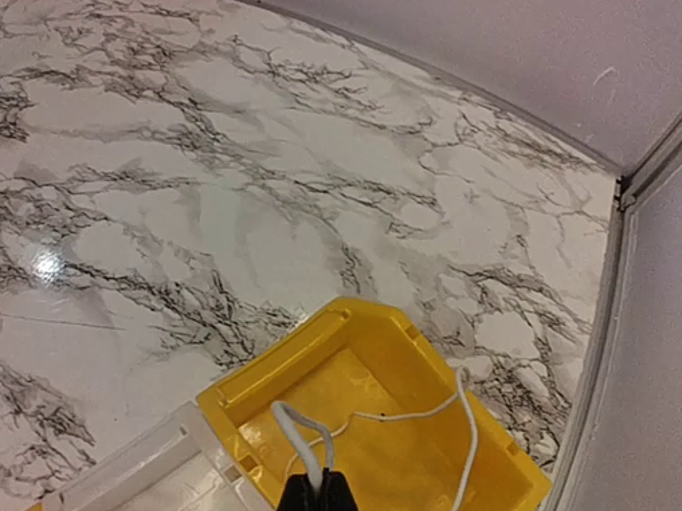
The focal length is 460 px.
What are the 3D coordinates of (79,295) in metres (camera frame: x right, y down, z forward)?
(-0.199, 0.031, 0.314)

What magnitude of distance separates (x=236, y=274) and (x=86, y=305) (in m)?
0.12

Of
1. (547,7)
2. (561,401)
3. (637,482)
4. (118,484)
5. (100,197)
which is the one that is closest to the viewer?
(118,484)

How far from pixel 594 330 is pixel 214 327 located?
31.5 centimetres

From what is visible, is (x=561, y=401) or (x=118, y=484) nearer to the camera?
(x=118, y=484)

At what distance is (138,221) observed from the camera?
1.156 feet

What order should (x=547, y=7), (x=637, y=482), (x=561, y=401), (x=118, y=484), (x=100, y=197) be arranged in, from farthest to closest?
(x=547, y=7) > (x=100, y=197) > (x=561, y=401) > (x=637, y=482) > (x=118, y=484)

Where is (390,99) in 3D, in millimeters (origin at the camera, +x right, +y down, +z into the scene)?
(52, -162, 463)

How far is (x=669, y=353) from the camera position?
1.017 feet

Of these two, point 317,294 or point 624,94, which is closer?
point 317,294

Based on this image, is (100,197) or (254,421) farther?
(100,197)

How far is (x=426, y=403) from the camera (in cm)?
27.6

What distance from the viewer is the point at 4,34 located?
0.47m

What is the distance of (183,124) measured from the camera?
0.41 m

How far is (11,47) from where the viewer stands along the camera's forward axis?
452 mm

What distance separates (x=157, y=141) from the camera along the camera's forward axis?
397 millimetres

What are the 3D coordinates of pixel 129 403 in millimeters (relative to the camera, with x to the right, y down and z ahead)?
(-144, 101, 283)

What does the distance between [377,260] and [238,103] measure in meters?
0.21

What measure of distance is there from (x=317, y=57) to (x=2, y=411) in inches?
18.11

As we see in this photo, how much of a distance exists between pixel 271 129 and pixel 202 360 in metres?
0.23

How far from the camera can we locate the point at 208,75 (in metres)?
0.45

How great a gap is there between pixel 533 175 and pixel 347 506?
1.418 ft

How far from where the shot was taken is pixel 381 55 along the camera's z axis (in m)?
0.50
